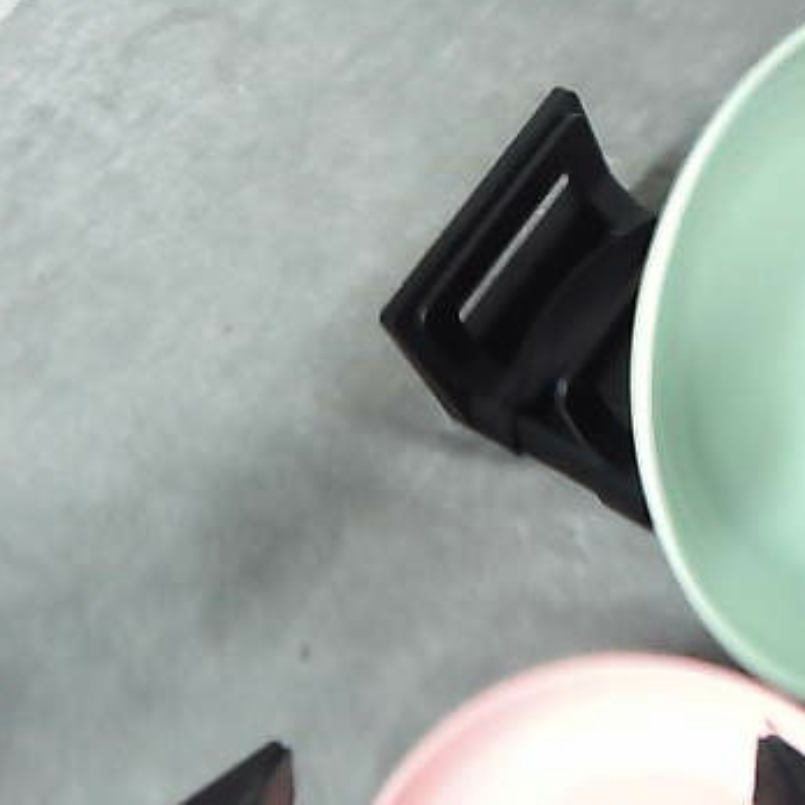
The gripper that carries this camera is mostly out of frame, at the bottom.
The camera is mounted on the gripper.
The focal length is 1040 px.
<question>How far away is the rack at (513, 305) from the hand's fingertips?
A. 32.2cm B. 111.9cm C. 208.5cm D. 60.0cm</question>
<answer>A</answer>
